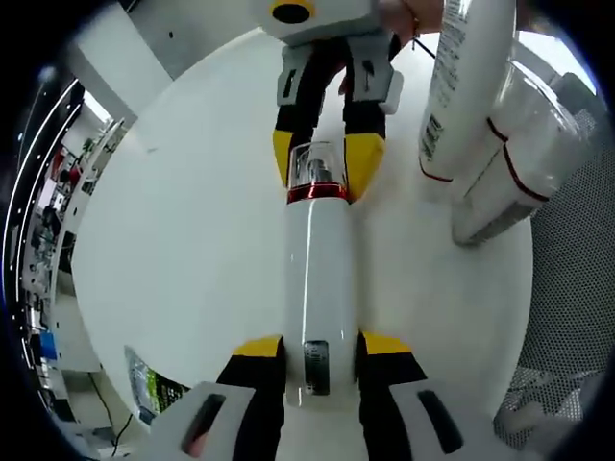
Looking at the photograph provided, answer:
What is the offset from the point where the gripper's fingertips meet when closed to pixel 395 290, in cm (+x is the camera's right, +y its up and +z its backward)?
(5.4, 1.9, 0.0)

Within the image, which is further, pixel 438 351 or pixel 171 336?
pixel 171 336

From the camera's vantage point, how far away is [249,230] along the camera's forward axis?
0.161 m

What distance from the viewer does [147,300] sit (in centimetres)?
16.4

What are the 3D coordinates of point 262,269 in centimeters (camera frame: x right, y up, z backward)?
(-4.1, -2.0, -14.8)

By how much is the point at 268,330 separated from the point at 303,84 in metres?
0.186

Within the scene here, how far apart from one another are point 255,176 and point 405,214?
137 millimetres

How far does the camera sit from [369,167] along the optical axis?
11.8cm

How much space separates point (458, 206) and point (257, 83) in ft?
1.173

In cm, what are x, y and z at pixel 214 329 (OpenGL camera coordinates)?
(-8.3, -7.1, -14.0)

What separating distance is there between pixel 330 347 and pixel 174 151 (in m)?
0.345

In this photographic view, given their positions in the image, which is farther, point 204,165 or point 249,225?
point 204,165

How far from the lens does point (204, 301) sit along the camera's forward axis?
0.149m

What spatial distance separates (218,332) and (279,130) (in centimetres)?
16.8

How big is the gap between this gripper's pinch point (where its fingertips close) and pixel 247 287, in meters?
0.057

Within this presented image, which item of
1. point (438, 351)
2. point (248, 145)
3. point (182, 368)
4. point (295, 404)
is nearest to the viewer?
point (295, 404)

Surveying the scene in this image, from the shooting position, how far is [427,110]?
0.279 feet

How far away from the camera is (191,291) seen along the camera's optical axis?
0.155m

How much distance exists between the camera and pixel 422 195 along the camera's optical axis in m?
0.141

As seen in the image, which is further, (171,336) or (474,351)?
(171,336)

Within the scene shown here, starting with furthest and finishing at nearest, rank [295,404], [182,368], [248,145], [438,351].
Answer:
[248,145], [182,368], [438,351], [295,404]

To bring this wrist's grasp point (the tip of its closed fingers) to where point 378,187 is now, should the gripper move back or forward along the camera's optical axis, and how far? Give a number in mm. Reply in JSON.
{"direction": "forward", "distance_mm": 26}

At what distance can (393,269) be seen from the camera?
0.129 m

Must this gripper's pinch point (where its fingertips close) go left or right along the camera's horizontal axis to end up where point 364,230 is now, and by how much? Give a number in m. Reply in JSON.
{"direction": "right", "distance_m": 0.036}

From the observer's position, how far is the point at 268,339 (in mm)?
97

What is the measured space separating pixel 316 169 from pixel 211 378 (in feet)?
0.604

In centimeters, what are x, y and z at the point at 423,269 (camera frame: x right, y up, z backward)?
(7.3, -1.8, -12.5)
